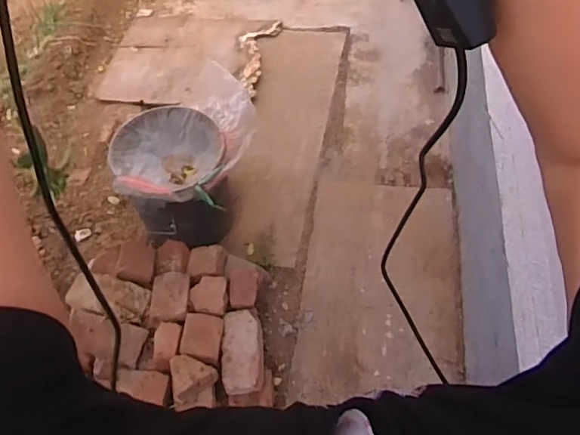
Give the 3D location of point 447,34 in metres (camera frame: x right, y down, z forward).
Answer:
(0.082, -0.095, 0.265)

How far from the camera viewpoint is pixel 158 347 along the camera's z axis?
1.51 meters

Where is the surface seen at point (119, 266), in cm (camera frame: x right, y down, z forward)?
(-55.7, 16.2, 166.6)

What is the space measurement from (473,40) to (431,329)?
4.891 ft

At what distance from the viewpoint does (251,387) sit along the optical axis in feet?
4.86

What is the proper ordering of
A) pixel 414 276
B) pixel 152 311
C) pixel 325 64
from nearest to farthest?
pixel 152 311
pixel 414 276
pixel 325 64

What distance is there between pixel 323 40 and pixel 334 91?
345 mm

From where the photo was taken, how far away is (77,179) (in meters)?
2.09

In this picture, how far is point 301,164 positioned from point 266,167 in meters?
0.15

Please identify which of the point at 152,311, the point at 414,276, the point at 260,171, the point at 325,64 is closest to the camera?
the point at 152,311

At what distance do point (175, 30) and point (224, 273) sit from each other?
159.1 centimetres

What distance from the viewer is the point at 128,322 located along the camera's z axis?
1541mm

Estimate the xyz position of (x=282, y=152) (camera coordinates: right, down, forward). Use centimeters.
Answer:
(-3.0, -27.4, 213.9)

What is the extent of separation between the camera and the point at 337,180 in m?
2.00

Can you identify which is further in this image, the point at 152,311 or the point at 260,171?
the point at 260,171

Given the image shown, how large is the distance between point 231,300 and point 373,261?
0.51 meters

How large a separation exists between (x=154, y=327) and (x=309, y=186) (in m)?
0.81

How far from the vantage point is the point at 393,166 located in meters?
2.06

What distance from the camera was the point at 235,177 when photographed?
2.05 meters

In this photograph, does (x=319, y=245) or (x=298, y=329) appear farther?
(x=319, y=245)

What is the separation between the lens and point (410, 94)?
2322mm

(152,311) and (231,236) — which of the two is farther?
(231,236)

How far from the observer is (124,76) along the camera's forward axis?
243.3 cm
